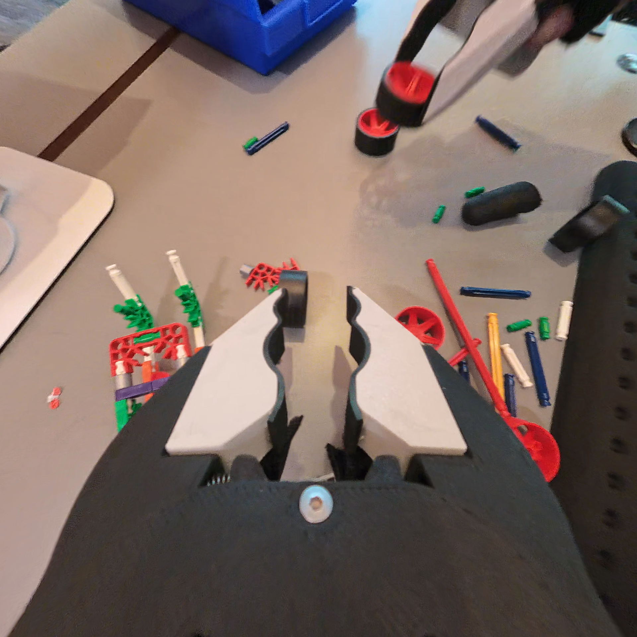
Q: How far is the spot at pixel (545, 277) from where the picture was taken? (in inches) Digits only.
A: 9.0
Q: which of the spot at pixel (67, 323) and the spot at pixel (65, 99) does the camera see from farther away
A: spot at pixel (65, 99)
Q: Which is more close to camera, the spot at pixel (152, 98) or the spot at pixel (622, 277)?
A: spot at pixel (622, 277)
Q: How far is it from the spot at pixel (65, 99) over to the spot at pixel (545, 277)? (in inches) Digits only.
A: 20.6
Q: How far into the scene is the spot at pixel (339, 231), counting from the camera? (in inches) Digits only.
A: 9.6
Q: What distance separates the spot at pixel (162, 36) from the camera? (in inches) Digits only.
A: 13.1
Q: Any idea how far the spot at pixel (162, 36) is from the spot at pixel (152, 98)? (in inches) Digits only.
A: 4.4
